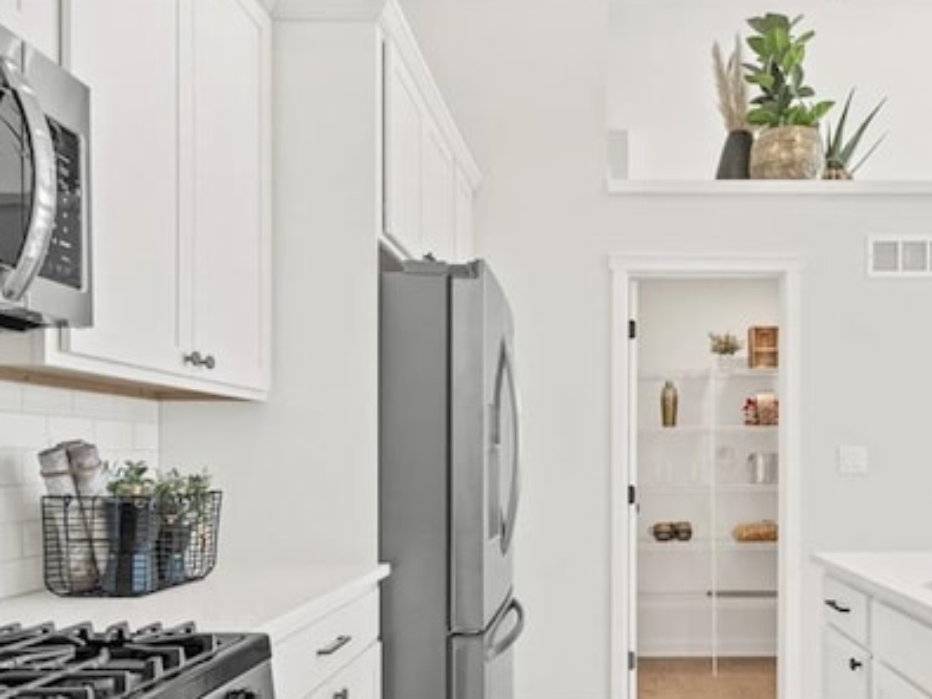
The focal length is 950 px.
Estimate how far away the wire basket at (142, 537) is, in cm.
199.1
